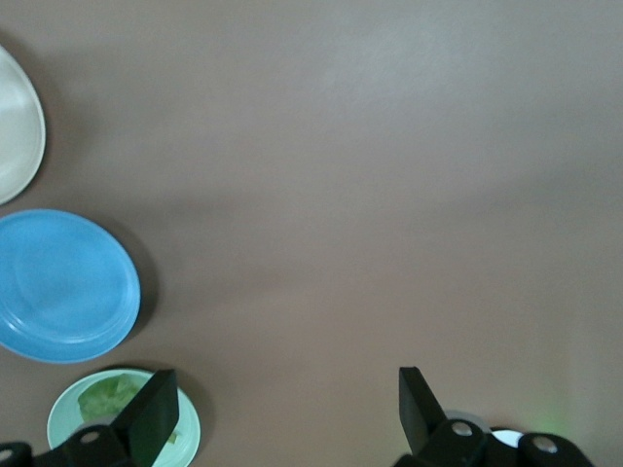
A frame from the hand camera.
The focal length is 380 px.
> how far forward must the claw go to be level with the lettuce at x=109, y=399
about 0.311 meters
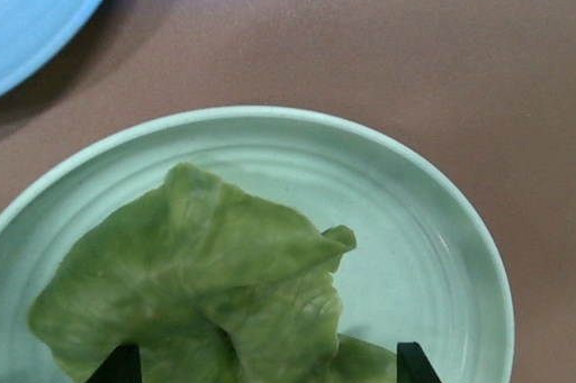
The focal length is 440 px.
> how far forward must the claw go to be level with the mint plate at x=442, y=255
about 0.007 meters
